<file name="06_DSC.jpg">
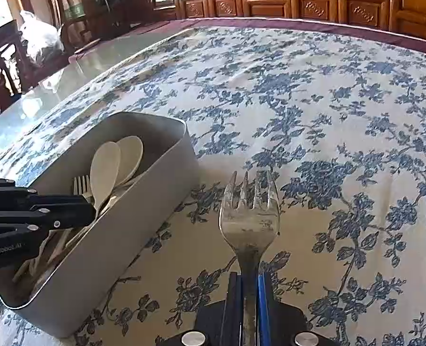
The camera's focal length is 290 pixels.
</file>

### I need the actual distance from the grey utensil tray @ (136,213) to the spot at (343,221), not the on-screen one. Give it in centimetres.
15.8

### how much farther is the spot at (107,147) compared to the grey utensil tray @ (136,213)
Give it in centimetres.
8.8

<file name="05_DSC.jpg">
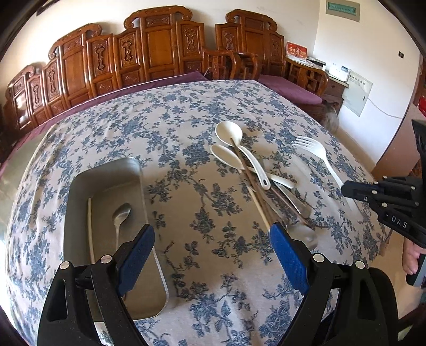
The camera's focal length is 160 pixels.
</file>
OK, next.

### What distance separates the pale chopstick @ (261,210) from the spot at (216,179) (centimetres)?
8.8

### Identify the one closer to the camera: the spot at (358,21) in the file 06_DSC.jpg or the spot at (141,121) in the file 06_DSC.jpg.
spot at (141,121) in the file 06_DSC.jpg

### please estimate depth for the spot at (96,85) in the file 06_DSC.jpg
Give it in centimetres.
58.5

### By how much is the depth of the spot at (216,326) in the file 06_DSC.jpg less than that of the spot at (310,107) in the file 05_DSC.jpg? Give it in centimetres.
85.3

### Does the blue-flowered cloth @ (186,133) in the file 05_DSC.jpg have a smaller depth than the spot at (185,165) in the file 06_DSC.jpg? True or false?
false

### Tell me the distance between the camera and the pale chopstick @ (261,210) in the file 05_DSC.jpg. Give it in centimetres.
22.9

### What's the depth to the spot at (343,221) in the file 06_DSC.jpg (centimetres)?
20.8

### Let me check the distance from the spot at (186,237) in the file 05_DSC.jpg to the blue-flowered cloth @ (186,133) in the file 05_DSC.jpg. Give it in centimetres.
23.0

